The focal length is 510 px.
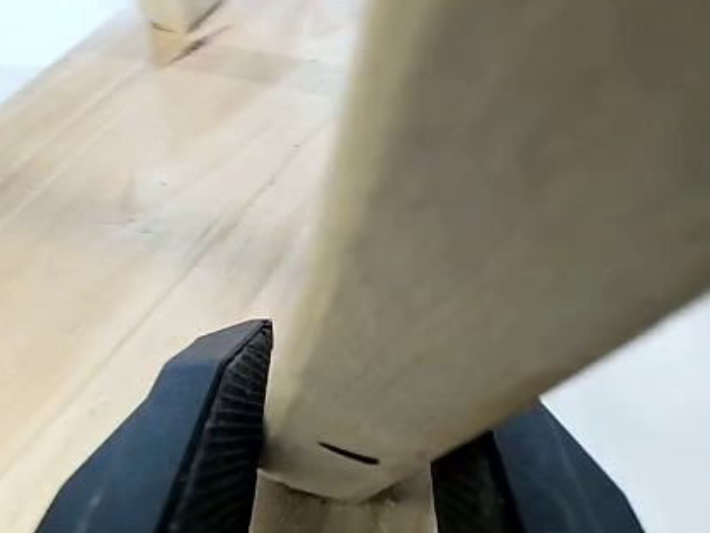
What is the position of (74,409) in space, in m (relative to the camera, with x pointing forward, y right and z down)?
(0.109, -0.060, 0.030)

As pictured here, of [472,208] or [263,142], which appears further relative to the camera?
[263,142]

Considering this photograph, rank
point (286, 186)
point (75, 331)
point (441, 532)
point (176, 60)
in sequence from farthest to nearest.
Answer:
point (176, 60) → point (286, 186) → point (75, 331) → point (441, 532)

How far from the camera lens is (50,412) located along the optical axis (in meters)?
0.108

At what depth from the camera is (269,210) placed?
0.155 metres

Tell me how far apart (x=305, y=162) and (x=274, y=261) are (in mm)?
46

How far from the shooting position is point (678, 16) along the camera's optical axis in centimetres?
2.7

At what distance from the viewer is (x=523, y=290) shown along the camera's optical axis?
0.138ft

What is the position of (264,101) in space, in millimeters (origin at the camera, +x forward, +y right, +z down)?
(197, -34, -62)

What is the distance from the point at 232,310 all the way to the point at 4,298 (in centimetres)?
5.3

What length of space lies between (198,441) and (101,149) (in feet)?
0.455

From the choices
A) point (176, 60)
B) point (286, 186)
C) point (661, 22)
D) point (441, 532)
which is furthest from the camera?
point (176, 60)

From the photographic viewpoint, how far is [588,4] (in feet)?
0.087

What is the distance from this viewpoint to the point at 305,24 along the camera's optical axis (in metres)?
0.240

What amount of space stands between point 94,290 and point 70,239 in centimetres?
2.0

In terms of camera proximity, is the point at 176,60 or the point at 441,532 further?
the point at 176,60

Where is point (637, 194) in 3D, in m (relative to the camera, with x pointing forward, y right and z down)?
(0.034, 0.019, -0.005)

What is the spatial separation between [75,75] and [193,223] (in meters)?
0.098

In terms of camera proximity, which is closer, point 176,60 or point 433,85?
point 433,85

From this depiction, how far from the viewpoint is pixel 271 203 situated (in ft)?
0.517

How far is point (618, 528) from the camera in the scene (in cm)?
5.5

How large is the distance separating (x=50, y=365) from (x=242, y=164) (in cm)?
8.4

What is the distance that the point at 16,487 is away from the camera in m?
0.098
